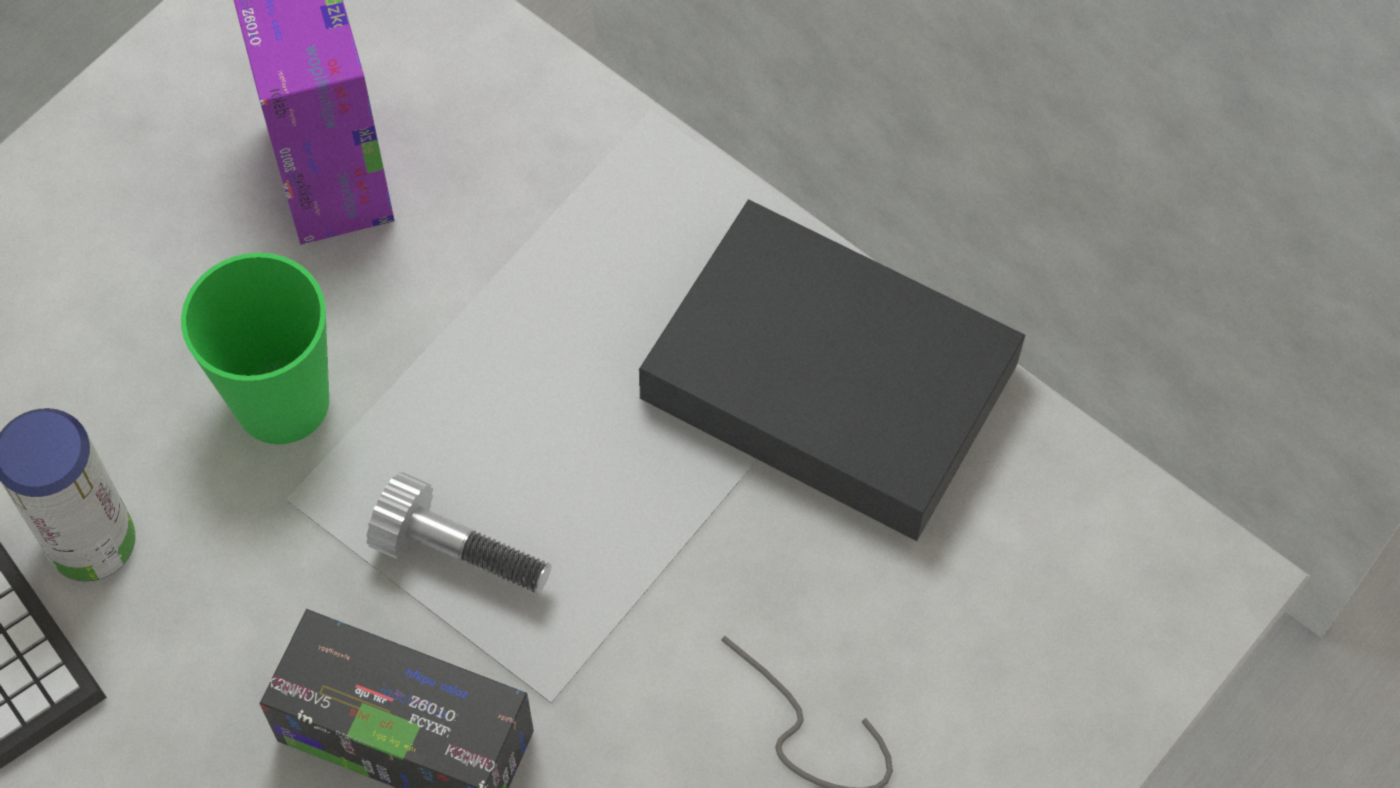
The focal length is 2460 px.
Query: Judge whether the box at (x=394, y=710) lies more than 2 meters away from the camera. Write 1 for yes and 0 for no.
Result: 0
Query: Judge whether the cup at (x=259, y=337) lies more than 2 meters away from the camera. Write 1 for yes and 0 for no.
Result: 0
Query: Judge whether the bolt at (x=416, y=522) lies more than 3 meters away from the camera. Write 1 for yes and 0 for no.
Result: 0
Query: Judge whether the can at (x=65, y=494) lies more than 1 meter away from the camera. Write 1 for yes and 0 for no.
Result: 1
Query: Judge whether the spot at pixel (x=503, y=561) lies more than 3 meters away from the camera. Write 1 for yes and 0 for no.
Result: 0
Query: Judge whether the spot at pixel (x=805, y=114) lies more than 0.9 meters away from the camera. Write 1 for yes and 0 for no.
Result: 1
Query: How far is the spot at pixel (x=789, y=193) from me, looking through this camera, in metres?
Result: 2.21 meters.
